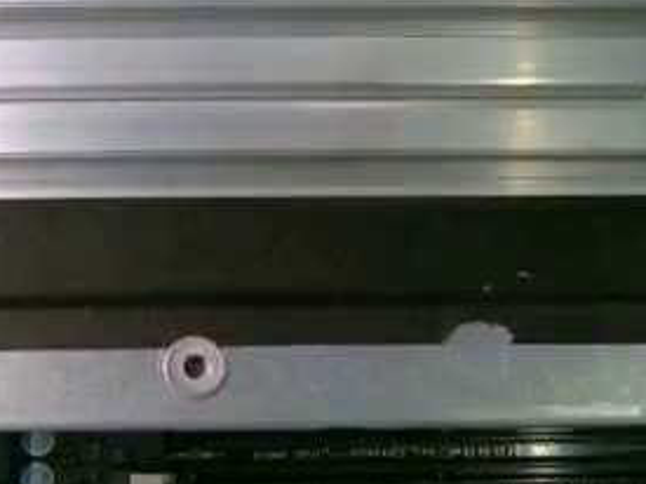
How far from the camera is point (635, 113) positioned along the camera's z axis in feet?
0.90

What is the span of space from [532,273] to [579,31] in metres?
0.21

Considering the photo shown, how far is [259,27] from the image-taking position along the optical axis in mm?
257

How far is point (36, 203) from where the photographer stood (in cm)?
7.1

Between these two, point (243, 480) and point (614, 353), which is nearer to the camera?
point (614, 353)

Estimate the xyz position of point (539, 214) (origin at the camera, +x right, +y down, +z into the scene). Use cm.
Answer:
(1.7, -0.2, 7.8)

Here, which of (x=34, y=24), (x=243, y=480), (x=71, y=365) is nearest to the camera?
(x=71, y=365)

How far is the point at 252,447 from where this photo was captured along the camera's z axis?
8.61 inches

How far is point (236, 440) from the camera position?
21.5 centimetres

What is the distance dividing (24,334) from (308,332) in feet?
0.07

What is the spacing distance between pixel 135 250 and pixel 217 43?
0.624 feet

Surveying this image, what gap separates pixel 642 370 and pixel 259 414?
1.22 inches

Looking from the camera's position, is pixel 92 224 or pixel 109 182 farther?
pixel 109 182

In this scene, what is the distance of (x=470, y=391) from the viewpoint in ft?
0.25

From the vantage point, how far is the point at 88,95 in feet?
0.81

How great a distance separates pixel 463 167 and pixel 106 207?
0.20 meters

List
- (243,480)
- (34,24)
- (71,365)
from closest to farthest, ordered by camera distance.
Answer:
1. (71,365)
2. (243,480)
3. (34,24)

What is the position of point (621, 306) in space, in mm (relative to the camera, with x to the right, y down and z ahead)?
(24, 5, 79)

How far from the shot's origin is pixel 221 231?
0.242 ft

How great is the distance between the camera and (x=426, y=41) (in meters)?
0.26

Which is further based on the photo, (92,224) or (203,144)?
(203,144)

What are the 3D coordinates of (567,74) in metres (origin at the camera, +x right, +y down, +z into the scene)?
(0.065, -0.045, 0.271)
